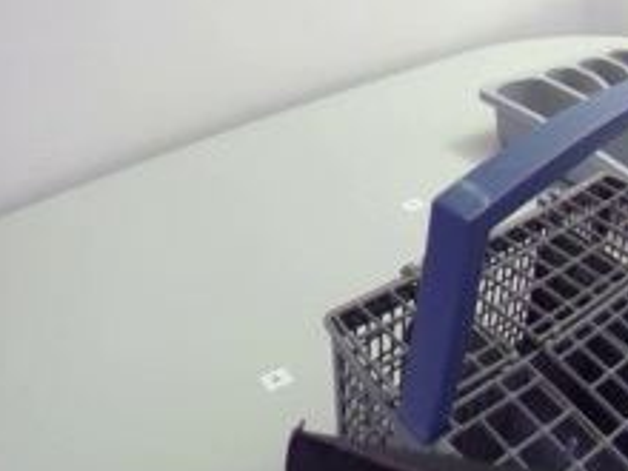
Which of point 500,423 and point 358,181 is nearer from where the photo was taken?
point 500,423

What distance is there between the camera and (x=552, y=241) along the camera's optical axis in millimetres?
316

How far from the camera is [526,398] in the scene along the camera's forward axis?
24.2 cm

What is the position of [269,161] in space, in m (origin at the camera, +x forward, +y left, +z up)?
(0.669, 0.044, 0.076)

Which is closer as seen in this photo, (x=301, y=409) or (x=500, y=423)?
(x=500, y=423)

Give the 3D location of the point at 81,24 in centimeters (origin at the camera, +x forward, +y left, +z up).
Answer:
(60.4, 22.4, 21.9)

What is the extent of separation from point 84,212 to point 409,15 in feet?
1.69

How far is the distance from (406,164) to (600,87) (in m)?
0.25

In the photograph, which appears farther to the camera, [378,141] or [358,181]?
[378,141]

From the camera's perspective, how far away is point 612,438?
21.4cm

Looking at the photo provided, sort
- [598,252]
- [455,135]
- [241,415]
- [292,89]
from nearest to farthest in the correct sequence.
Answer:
1. [598,252]
2. [241,415]
3. [455,135]
4. [292,89]

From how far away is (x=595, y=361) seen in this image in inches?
9.81

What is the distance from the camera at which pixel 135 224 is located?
1.937 ft

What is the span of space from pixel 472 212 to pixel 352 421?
148 mm

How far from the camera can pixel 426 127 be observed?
2.325ft

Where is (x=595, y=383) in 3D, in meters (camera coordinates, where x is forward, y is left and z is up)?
(0.240, -0.117, -0.055)

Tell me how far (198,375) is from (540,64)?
67.7 cm

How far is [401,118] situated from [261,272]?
30.9 centimetres

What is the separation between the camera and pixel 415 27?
86.2cm

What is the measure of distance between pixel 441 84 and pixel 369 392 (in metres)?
0.64

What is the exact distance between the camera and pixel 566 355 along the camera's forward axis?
0.25 meters

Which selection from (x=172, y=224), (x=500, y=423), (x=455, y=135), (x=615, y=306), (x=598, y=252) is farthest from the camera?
(x=455, y=135)

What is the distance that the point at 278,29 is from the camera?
2.436 feet
